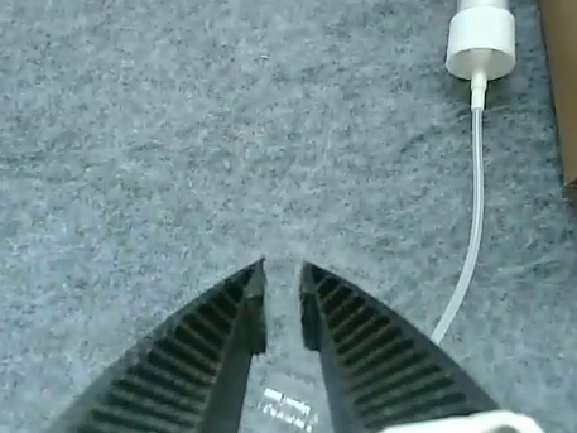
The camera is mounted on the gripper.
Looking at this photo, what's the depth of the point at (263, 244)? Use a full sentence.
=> The point at (263, 244) has a depth from the camera of 20.0 cm.
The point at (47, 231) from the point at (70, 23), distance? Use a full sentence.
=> A straight line from the point at (47, 231) to the point at (70, 23) would be 8.4 cm long.
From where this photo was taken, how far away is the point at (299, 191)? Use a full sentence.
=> The photo places the point at (299, 191) at a depth of 20.2 cm.
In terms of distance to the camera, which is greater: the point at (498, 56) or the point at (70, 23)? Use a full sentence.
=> Given the point at (498, 56) and the point at (70, 23), the farther one from the lens is the point at (70, 23).
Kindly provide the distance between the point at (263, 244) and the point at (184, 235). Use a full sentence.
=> The vector from the point at (263, 244) to the point at (184, 235) has a length of 2.9 cm.
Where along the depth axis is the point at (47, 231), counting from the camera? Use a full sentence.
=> The distance between the lens and the point at (47, 231) is 21.1 cm.
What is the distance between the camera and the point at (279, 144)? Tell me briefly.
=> The point at (279, 144) is at a depth of 20.6 cm.
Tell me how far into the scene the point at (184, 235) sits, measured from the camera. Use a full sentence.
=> In camera coordinates, the point at (184, 235) has a depth of 20.4 cm.
